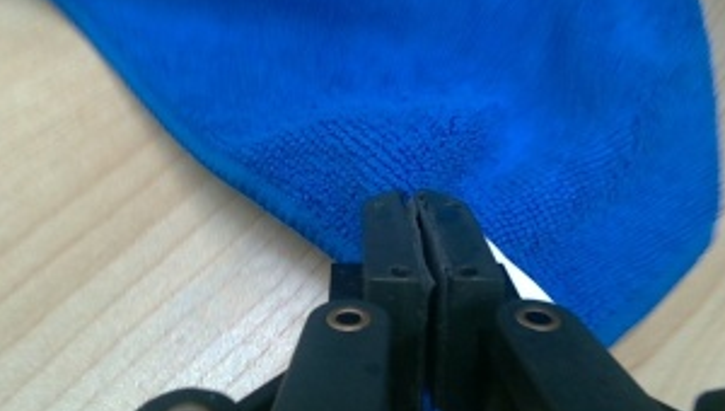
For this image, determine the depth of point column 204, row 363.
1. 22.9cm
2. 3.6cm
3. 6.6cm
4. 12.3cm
4
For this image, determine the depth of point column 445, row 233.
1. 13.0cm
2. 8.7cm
2
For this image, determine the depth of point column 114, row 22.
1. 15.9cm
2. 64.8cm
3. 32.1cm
1
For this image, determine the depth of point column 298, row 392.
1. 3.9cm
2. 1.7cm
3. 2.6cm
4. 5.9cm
4
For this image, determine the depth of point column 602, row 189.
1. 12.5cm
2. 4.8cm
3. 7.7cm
1
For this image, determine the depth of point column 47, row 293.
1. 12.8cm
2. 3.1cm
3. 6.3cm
1
